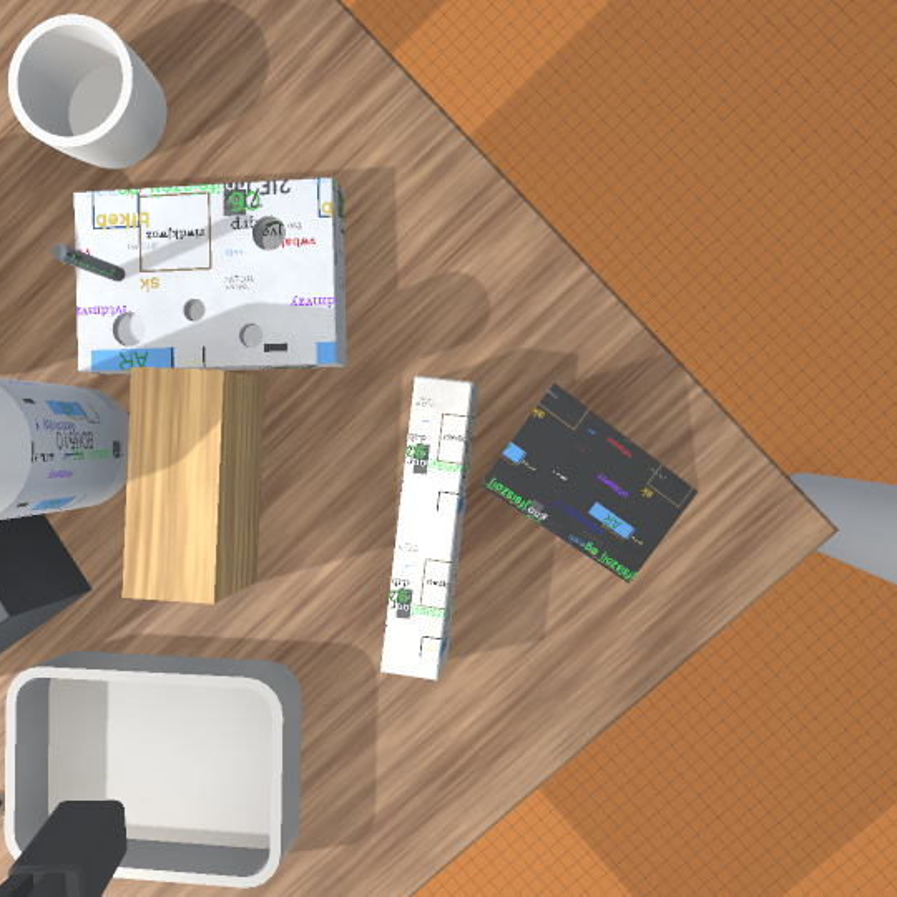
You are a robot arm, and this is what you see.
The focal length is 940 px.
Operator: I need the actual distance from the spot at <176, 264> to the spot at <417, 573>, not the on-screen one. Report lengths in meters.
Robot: 0.177 metres.
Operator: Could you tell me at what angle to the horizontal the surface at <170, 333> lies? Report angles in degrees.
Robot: 0 degrees.
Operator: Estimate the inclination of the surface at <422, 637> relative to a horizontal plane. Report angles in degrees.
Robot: 0 degrees.
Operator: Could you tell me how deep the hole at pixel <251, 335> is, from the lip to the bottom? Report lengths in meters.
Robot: 0.006 metres.
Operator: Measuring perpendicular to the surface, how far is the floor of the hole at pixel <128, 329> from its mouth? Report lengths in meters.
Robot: 0.006 metres.
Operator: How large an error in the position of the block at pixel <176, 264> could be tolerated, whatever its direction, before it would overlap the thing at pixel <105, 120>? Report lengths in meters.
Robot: 0.014 metres.
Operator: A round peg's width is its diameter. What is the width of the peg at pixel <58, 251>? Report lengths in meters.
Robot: 0.007 metres.
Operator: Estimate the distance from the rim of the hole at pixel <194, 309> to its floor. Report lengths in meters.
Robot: 0.008 metres.
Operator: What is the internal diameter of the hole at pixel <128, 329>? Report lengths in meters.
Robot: 0.016 metres.
